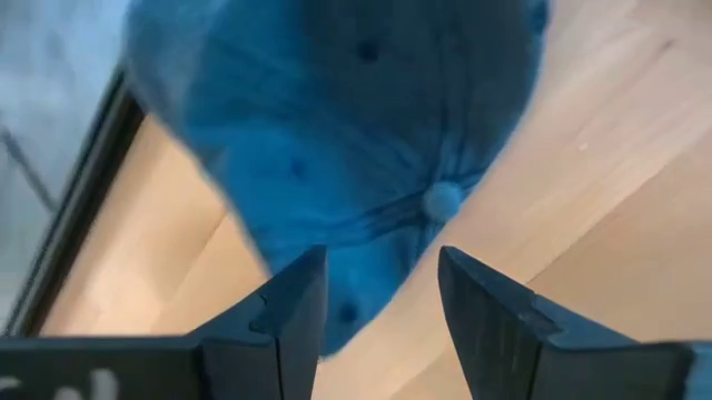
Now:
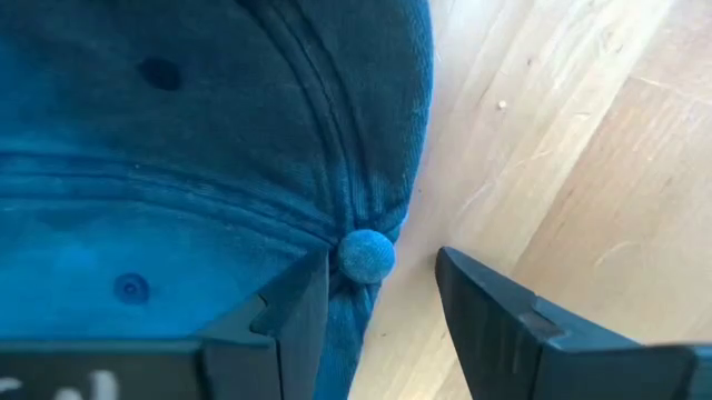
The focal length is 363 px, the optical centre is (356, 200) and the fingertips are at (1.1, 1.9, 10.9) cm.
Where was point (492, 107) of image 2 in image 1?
[574, 148]
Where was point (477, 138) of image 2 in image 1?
[558, 165]
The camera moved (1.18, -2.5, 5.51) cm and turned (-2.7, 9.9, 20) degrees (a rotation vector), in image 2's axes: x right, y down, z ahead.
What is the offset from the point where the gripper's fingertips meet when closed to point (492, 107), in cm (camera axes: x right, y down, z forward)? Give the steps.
In image 1: (574, 148)
Lens distortion: small
Without the rotation = (574, 148) rotated by (2.7, -9.9, -20) degrees = (468, 79)
Parallax in y = 79 - 107 = -28 px
Pixels from centre = 79 - 200 = -121 px
Depth = (focal length * move down - pixels from centre * move ahead) / parallax = (363 * (-2.5) - (-121) * 5.51) / (-28) = (-907.5 - (-666.71)) / (-28) = -240.79 / (-28) = 8.6 cm
Right of the camera = (x - centre x) * depth / focal length = (492 - 356) * 8.6 / 363 = 3.2 cm
Down from the camera = (y - centre y) * depth / focal length = (107 - 200) * 8.6 / 363 = -2.2 cm
Offset = (right, down, depth) - fingertips = (3.2, -2.2, 8.6) - (1.1, 1.9, 10.9) = (2.1, -4.1, -2.3) cm
Is that point where the fingertips would close? no
